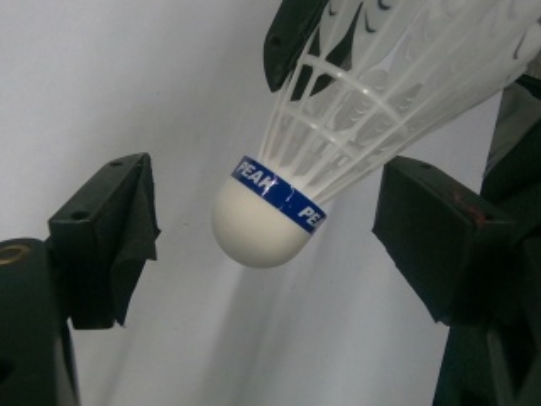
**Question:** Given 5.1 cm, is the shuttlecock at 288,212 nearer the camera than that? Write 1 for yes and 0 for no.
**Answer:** 0

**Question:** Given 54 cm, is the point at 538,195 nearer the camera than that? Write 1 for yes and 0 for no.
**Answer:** 1

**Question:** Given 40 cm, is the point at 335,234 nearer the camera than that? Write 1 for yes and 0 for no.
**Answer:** 1

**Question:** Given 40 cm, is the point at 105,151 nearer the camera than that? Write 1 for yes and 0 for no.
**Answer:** 1

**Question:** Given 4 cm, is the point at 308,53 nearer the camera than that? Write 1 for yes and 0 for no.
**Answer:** 0

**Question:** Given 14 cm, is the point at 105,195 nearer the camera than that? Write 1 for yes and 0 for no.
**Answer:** 1

